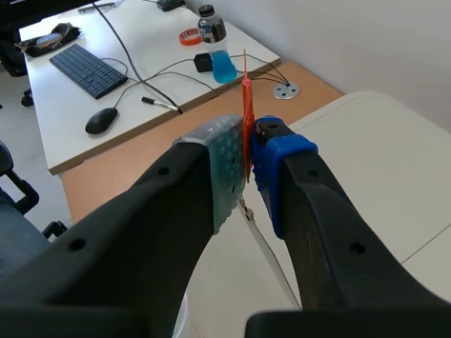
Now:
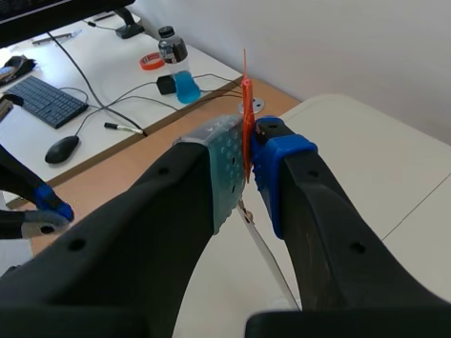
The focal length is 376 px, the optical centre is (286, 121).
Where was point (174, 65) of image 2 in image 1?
[213, 44]
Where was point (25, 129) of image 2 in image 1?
[68, 98]
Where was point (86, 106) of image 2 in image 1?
[125, 78]
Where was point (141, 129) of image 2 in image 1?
[177, 107]
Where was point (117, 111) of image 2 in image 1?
[154, 86]
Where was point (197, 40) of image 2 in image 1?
[237, 18]
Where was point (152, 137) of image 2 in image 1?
[186, 115]
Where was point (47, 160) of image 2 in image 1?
[87, 130]
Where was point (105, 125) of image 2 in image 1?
[142, 99]
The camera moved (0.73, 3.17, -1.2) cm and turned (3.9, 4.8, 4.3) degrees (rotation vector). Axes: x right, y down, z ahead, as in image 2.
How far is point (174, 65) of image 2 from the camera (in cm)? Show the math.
Match in image 1: (213, 44)
Lens distortion: small
Without the rotation = (213, 44) rotated by (-3.9, -4.8, -4.3) degrees = (176, 76)
Disparity in y = 76 − 65 = 11 px
Pixels from centre = 76 − 121 = -45 px
Depth = (focal length × move down − pixels from centre × move ahead) / disparity = (376 × 3.17 − (-45) × (-1.2)) / 11 = (1191.92 − 54) / 11 = 1137.92 / 11 = 103.4 cm
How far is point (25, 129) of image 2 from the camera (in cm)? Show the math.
Match in image 1: (68, 98)
Lens distortion: too large to triangulate
Depth ≈ 109.7 cm
